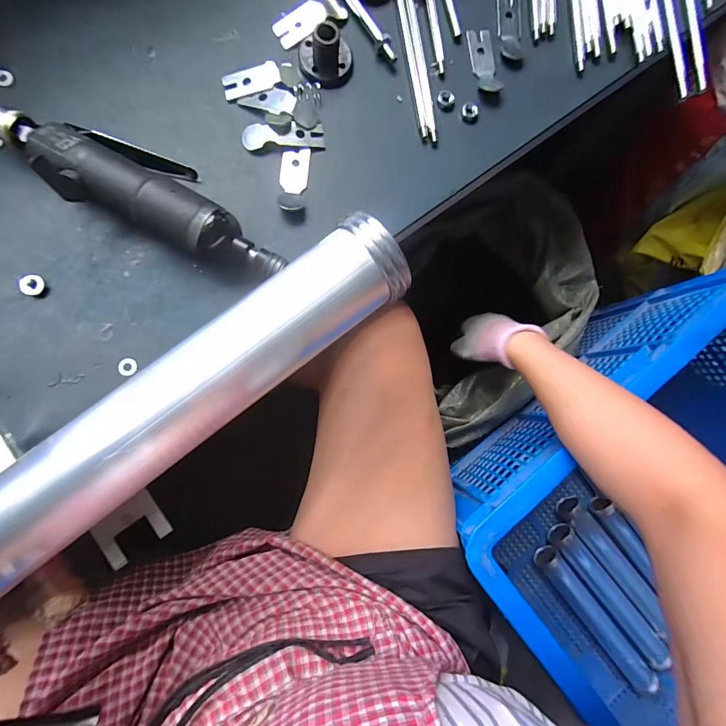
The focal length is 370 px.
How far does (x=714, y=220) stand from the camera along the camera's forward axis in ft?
2.10

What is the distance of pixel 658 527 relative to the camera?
27.8cm

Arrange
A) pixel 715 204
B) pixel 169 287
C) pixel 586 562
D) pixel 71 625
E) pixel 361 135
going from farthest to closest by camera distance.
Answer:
pixel 586 562
pixel 715 204
pixel 71 625
pixel 361 135
pixel 169 287

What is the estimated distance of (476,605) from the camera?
39.2cm

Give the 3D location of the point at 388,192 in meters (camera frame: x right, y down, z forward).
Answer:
(0.021, -0.140, 0.308)

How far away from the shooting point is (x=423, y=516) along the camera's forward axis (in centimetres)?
37.9

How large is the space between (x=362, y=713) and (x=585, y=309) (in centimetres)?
57.2

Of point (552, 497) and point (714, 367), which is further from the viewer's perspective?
point (552, 497)

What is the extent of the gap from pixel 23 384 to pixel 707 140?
2.635 feet

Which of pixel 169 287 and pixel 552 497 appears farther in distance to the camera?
pixel 552 497

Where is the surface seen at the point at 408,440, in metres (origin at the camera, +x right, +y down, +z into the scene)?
(0.046, 0.077, 0.376)

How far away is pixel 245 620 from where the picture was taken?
13.55 inches

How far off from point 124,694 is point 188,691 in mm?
96

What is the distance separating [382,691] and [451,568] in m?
0.17

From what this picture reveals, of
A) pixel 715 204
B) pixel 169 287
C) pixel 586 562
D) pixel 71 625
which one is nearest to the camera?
pixel 169 287

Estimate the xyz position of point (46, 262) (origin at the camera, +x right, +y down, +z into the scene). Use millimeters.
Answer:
(-228, -72, 270)

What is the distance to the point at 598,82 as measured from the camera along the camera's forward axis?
33.6 centimetres

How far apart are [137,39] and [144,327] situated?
22.6 centimetres

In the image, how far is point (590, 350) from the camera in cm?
62.3

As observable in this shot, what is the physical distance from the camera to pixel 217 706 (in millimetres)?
289

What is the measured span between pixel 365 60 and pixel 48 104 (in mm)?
244

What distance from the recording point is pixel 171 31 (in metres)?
0.30

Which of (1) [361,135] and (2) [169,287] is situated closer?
(2) [169,287]
